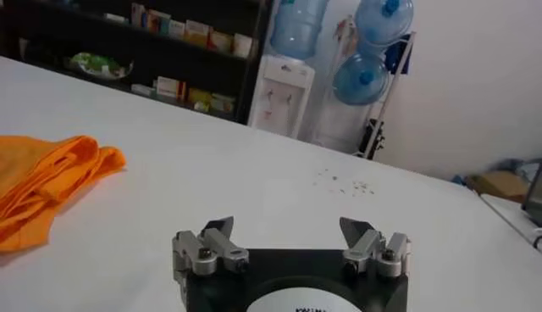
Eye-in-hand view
In this picture, how far from the camera is the T-shirt at 46,183? In inches, please.
11 in

Estimate the distance that separates the T-shirt at 46,183 and pixel 496,170. In inches, please.
99 in

Find the depth of pixel 170,262. In inches, please.
10 in

How far off is pixel 320,92 from whoever took this picture? In inches, please.
73 in

If you stretched a string from pixel 35,194 straight to pixel 74,164, how long would it be? In inches, please.
2 in

depth from camera for pixel 126,115
In inches, please.
21 in

Tell me the distance between pixel 170,262 and pixel 406,71. In inches, please.
62 in

